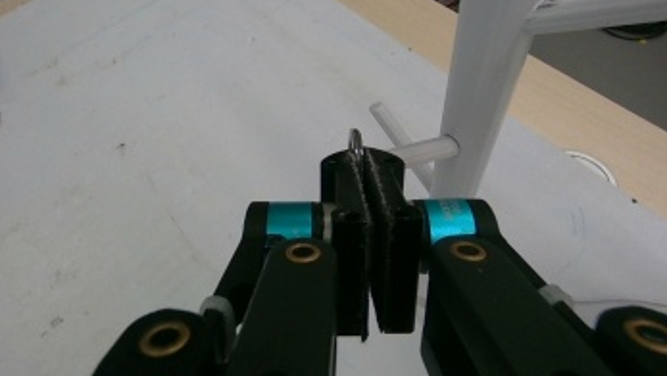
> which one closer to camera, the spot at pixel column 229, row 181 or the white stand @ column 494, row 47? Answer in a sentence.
Of the spot at pixel column 229, row 181 and the white stand @ column 494, row 47, the lower depth value goes to the white stand @ column 494, row 47.
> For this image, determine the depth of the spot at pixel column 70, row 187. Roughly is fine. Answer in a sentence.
The camera is separated from the spot at pixel column 70, row 187 by 33 cm.
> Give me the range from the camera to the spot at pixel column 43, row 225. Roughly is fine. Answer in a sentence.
In this image, the depth of the spot at pixel column 43, row 225 is roughly 31 cm.
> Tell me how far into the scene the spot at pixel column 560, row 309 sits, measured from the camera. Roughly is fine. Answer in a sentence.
Along the camera's viewing axis, the spot at pixel column 560, row 309 is 7 cm out.
